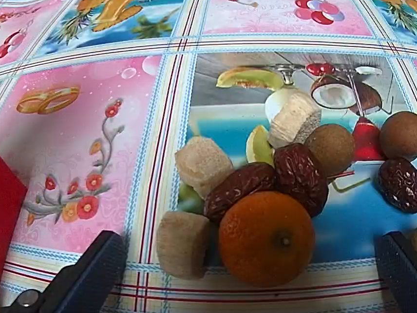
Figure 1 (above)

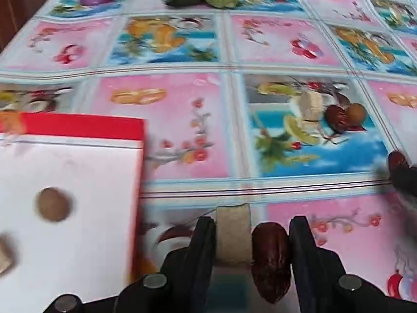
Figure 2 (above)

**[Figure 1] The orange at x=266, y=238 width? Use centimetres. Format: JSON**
{"answer_cm": 3.0}

